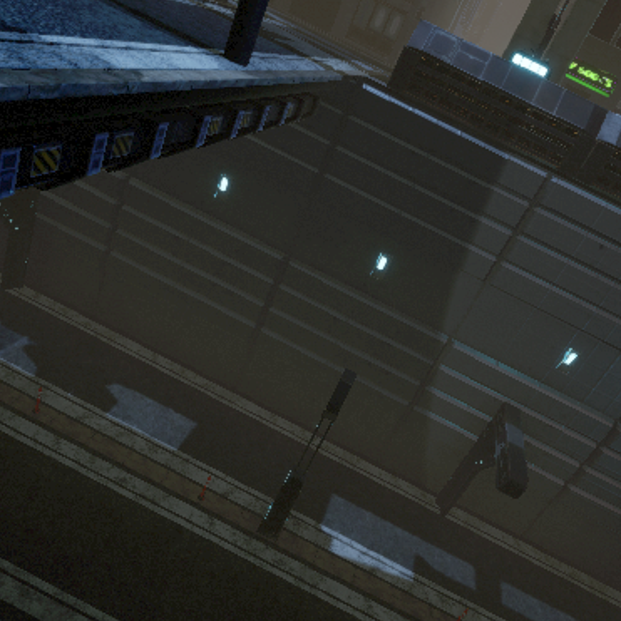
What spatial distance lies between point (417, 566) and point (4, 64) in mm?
17164

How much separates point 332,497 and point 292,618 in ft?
14.0

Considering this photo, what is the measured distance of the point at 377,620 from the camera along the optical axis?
49.9ft

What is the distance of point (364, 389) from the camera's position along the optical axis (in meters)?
18.8

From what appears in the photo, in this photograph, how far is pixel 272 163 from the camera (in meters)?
16.4

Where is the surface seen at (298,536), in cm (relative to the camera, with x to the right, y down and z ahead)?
(-24, 671, 1656)

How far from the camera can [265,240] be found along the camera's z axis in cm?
1780

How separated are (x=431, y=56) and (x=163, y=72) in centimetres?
1075

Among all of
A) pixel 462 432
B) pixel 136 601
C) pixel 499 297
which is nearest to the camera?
pixel 136 601

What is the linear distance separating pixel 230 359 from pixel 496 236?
10.5 meters

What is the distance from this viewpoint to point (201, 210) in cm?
1828

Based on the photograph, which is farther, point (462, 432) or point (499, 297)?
point (462, 432)

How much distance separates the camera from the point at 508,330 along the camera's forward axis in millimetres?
16554

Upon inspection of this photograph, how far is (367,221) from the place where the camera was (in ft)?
53.4

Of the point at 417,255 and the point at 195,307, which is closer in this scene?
the point at 417,255

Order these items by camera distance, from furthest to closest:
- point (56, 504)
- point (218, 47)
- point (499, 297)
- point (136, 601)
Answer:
1. point (499, 297)
2. point (56, 504)
3. point (136, 601)
4. point (218, 47)

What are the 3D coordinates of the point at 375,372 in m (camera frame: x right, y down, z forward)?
(2.34, 2.07, 18.37)

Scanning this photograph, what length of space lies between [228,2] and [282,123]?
7.59 m

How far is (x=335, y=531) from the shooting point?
17117 mm

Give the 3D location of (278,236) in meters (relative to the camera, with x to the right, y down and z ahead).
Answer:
(-0.94, -2.46, 17.61)

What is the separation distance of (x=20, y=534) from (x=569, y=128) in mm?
17580

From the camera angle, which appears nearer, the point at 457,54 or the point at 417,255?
the point at 457,54

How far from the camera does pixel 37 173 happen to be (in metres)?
5.98
